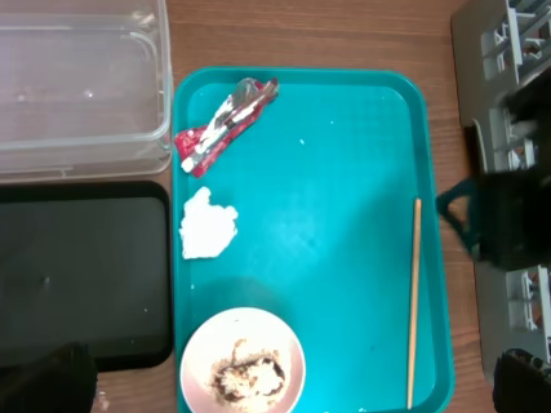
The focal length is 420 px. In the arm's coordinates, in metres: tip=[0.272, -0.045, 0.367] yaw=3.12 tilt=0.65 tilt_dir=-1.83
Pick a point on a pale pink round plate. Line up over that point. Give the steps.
Pale pink round plate: pixel (248, 324)
Going straight down, the gripper lands at: (236, 308)
Error right in the image ≈ 0.013 m
Error up in the image ≈ -0.018 m
Image right, in the arm's axes = (cos(yaw), sin(yaw)) = (cos(3.12), sin(3.12)) = (-1.000, 0.022)
Image up, in the arm's axes = (-sin(yaw), cos(yaw)) = (-0.022, -1.000)
Move = error right × image right + error up × image up = 0.013 × (-1.000, 0.022) + (-0.018) × (-0.022, -1.000) = (-0.013, 0.018) m
Goal = tip + move = (0.272, -0.045) + (-0.013, 0.018) = (0.259, -0.027) m
Distance to move = √((-0.013)² + 0.018²) = 0.022 m
Lined up to begin with (within 0.02 m)? 0.022 ≥ 0.02, so no
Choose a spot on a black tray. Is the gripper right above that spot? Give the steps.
Black tray: pixel (27, 271)
Going straight down, the gripper lands at: (236, 308)
Error right in the image ≈ -0.214 m
Error up in the image ≈ 0.033 m
Image right, in the arm's axes = (cos(yaw), sin(yaw)) = (cos(3.12), sin(3.12)) = (-1.000, 0.022)
Image up, in the arm's axes = (-sin(yaw), cos(yaw)) = (-0.022, -1.000)
Move = error right × image right + error up × image up = -0.214 × (-1.000, 0.022) + 0.033 × (-0.022, -1.000) = (0.213, -0.038) m
Goal = tip + move = (0.272, -0.045) + (0.213, -0.038) = (0.485, -0.083) m
Distance to move = √(0.213² + (-0.038)²) = 0.216 m
Lined up (within 0.02 m)? 0.216 ≥ 0.02, so no
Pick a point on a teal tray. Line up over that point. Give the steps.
Teal tray: pixel (323, 174)
Going straight down, the gripper lands at: (236, 308)
Error right in the image ≈ 0.099 m
Error up in the image ≈ 0.153 m
Image right, in the arm's axes = (cos(yaw), sin(yaw)) = (cos(3.12), sin(3.12)) = (-1.000, 0.022)
Image up, in the arm's axes = (-sin(yaw), cos(yaw)) = (-0.022, -1.000)
Move = error right × image right + error up × image up = 0.099 × (-1.000, 0.022) + 0.153 × (-0.022, -1.000) = (-0.102, -0.151) m
Goal = tip + move = (0.272, -0.045) + (-0.102, -0.151) = (0.170, -0.196) m
Distance to move = √((-0.102)² + (-0.151)²) = 0.182 m
Lined up to begin with (within 0.02 m)? 0.182 ≥ 0.02, so no
